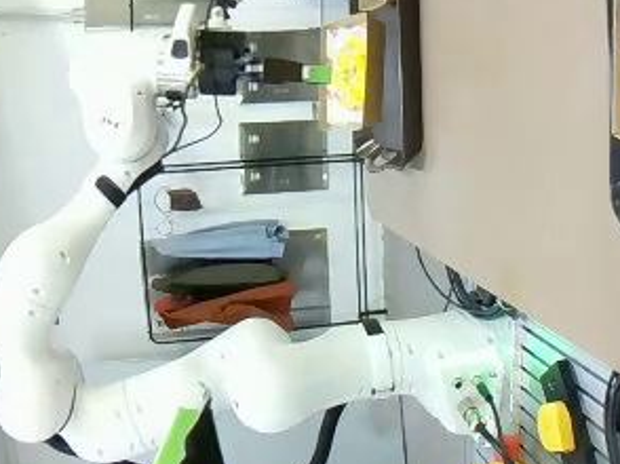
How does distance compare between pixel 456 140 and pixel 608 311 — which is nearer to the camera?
pixel 608 311

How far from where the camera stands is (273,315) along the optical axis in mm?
4601

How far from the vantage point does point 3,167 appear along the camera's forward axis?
4.312 m

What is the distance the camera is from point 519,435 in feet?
3.228

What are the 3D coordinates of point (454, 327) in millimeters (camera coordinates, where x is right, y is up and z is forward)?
(205, -139, 1079)

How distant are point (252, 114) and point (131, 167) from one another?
352.8 centimetres

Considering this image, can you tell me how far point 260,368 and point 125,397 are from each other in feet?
0.649

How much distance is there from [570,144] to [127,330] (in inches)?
166.21

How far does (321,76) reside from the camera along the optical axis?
100.1 centimetres

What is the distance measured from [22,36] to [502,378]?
4.035 meters

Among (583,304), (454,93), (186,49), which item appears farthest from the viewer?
(186,49)

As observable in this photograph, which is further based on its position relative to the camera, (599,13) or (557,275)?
(557,275)

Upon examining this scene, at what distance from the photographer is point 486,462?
1.029 m

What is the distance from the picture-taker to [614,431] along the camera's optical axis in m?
0.743

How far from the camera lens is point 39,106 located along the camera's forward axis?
4.316 meters

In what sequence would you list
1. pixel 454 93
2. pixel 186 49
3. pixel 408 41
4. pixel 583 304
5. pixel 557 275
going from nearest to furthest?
pixel 583 304 → pixel 557 275 → pixel 454 93 → pixel 408 41 → pixel 186 49

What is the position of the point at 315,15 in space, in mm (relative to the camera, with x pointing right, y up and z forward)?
(13, 1300, 4498)

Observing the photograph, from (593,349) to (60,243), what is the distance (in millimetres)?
733

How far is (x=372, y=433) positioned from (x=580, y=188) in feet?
14.202

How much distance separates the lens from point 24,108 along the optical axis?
14.117ft

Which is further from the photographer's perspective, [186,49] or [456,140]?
[186,49]

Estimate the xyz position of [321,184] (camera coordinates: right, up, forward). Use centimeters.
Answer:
(6.6, 28.5, 460.5)

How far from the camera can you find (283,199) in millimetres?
4583
